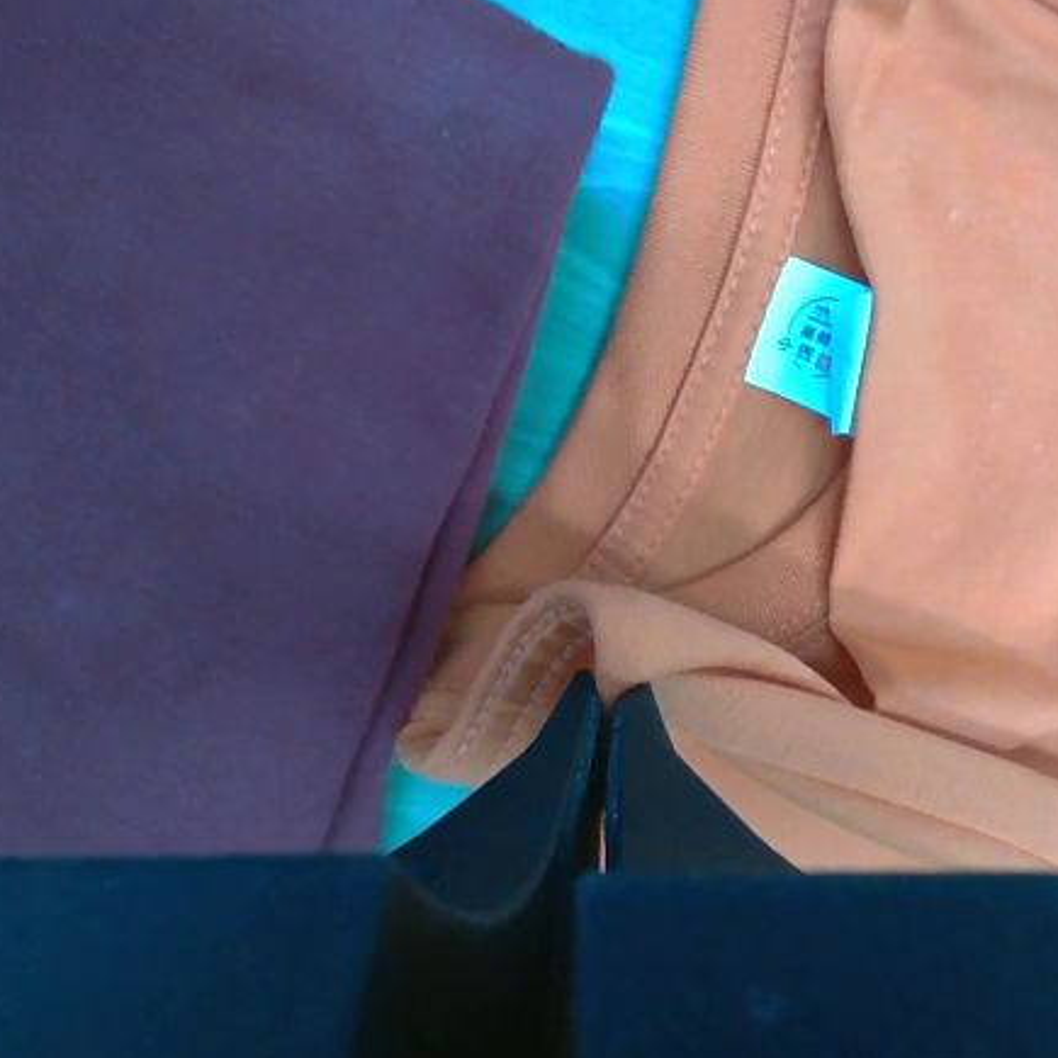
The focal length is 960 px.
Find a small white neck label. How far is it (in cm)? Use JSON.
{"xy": [808, 351], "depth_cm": 18.5}
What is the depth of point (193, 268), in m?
0.130
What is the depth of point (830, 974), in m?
0.031
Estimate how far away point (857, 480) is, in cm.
19.2
